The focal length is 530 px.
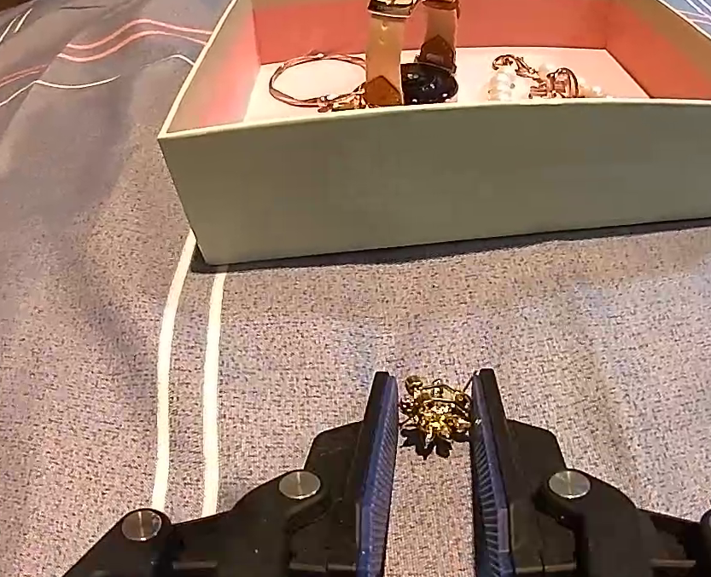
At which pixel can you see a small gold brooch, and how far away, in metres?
(436, 412), 0.123 metres

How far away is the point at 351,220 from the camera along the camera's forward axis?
0.148m

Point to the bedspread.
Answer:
[12,291]

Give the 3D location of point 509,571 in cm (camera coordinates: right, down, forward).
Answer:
(2.1, 4.2, 6.6)

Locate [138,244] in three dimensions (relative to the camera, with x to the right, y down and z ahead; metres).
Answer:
(-0.074, -0.014, 0.167)

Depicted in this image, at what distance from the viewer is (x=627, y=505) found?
0.069m

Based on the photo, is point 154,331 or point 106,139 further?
point 106,139

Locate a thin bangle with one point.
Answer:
[310, 85]

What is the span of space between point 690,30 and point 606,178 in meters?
0.101

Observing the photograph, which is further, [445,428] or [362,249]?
[362,249]

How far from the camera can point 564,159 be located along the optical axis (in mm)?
134

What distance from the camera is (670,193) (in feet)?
0.475

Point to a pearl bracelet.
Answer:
[544,85]

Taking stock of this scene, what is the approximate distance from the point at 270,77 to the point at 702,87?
0.660ft

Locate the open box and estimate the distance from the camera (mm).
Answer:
[472,181], 139 mm

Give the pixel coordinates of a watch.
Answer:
(408,46)

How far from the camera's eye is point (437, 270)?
153mm

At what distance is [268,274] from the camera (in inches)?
6.21

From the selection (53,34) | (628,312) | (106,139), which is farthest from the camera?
(53,34)

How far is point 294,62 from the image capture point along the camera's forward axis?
252 mm

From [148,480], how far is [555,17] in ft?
0.893

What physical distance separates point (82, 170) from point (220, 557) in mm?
187

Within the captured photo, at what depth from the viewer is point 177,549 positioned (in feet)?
0.240
